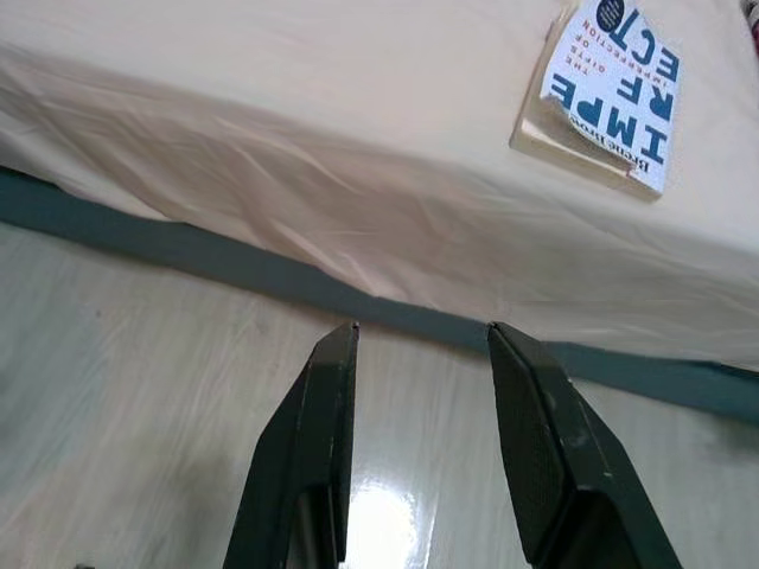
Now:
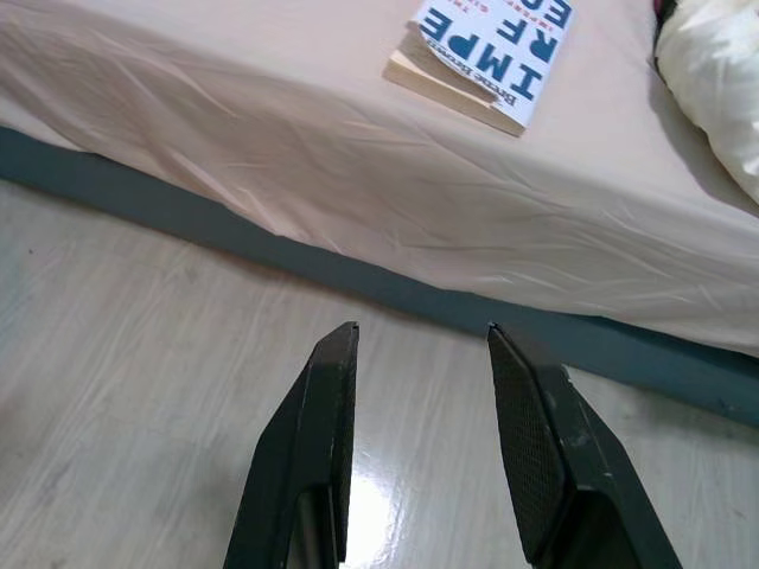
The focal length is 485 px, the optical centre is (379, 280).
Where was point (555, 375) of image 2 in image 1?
on the gripper
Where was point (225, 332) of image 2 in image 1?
hidden
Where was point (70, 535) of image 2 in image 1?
out of view
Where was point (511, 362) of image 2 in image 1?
on the gripper
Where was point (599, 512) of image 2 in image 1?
on the gripper
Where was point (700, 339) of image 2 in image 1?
out of view
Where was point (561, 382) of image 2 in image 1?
on the gripper
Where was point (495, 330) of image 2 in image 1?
on the gripper
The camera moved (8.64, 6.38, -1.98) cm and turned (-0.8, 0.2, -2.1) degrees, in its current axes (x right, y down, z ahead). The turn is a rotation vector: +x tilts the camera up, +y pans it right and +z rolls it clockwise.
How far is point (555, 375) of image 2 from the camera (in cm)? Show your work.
Match in image 1: it moves with the camera, so can't triangulate
Estimated depth ≈ 8.3 cm
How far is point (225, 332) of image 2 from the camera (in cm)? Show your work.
Match in image 1: hidden, so can't triangulate
Estimated depth ≈ 75.0 cm
